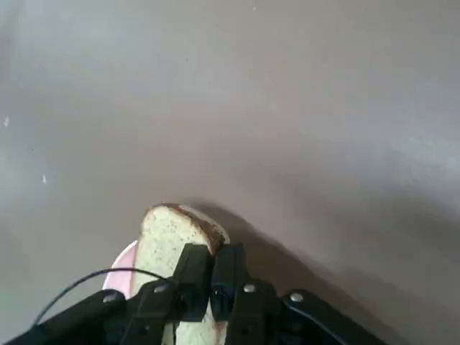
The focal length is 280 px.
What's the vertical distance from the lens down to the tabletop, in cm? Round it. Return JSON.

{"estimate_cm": 20}

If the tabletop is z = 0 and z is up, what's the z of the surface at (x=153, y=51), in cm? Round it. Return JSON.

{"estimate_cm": 0}

